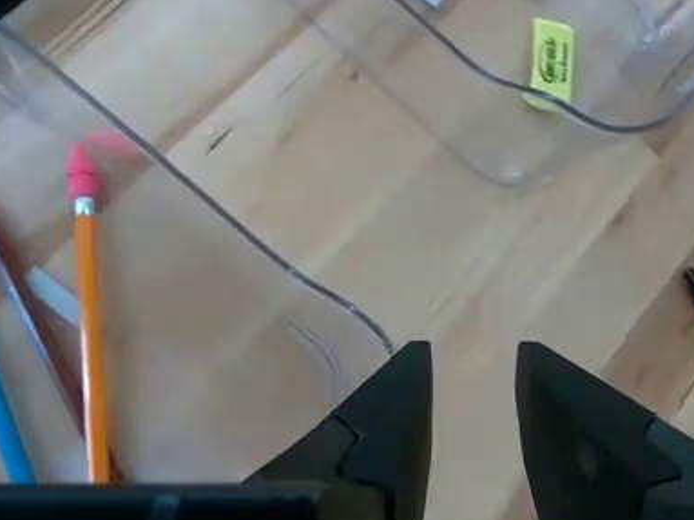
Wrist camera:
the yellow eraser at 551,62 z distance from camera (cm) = 30
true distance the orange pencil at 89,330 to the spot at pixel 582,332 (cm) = 22
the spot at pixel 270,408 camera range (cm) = 27
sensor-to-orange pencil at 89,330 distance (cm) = 26
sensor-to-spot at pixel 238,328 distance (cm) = 27
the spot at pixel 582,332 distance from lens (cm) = 28
